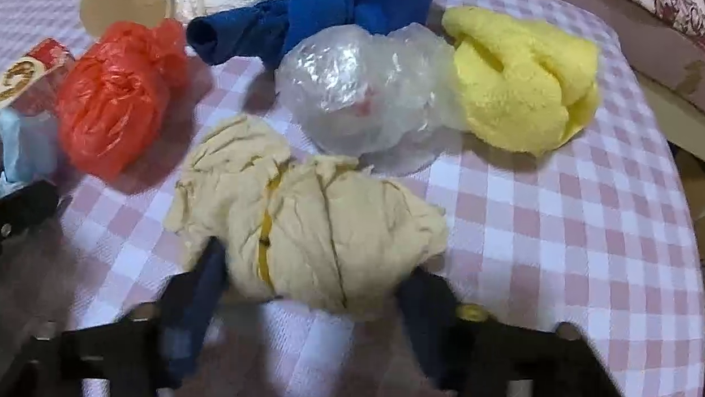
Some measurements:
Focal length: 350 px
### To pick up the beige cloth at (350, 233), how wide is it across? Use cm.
It's about 4.9 cm across.

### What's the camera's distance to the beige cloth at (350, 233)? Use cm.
9.7 cm.

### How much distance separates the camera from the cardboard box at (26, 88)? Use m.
About 0.165 m from the camera.

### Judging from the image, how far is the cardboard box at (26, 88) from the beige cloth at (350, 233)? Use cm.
21.0 cm

